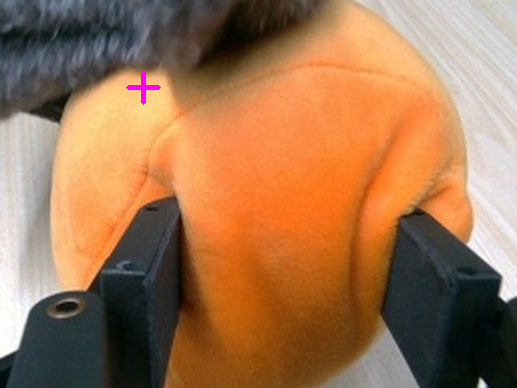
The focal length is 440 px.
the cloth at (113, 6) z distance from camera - 11.1 cm
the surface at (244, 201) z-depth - 8.1 cm
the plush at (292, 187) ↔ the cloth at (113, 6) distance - 7.1 cm
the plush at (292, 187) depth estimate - 8.1 cm
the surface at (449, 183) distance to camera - 9.5 cm
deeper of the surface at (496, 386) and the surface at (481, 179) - the surface at (481, 179)
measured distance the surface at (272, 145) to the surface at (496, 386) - 5.3 cm
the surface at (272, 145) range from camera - 8.1 cm
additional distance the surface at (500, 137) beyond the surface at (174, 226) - 14.9 cm
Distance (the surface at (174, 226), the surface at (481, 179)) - 18.1 cm
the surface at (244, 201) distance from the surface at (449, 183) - 4.6 cm
